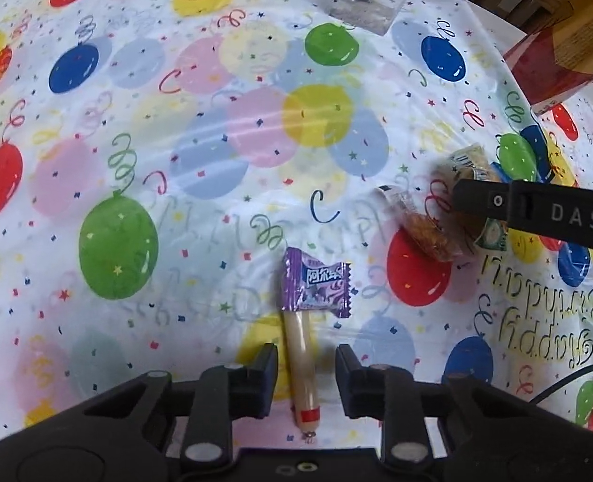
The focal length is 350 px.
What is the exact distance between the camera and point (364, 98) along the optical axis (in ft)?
0.698

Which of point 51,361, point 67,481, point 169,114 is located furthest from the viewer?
point 169,114

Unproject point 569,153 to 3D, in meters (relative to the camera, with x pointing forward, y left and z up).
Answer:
(0.255, -0.261, 0.091)

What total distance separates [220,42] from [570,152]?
0.321m

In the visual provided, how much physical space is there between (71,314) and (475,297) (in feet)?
0.764

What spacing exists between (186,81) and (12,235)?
0.138m

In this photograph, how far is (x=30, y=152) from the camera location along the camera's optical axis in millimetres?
164

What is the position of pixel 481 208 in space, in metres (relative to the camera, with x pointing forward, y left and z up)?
(0.154, -0.090, 0.017)

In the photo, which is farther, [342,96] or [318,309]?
[342,96]

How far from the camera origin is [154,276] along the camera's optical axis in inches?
6.46

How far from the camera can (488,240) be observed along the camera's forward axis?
0.169 m

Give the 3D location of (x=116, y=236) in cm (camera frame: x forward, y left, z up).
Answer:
(16.5, 9.3, 0.4)

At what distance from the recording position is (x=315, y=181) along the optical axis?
19.2 centimetres

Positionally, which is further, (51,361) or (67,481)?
(51,361)

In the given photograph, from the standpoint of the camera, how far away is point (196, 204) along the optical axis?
0.580ft

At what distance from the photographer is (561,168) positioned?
224 mm

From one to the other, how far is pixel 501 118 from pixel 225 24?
0.224 m

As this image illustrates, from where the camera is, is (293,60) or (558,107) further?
(558,107)

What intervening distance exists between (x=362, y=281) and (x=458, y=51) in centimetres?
22.4

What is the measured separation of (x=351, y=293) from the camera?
18.2 cm

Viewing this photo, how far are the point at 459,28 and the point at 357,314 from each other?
27.1 cm

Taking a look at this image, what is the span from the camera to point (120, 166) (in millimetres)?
173

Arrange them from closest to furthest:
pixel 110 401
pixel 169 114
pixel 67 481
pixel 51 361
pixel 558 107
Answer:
pixel 67 481 < pixel 110 401 < pixel 51 361 < pixel 169 114 < pixel 558 107
